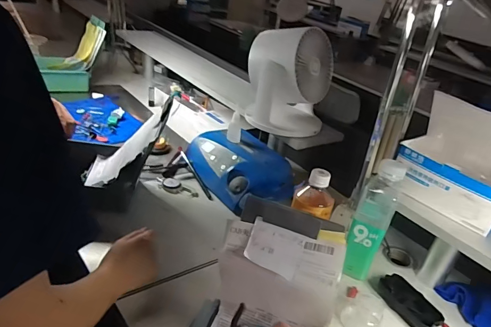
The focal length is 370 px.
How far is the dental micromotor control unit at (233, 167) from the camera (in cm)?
84.2
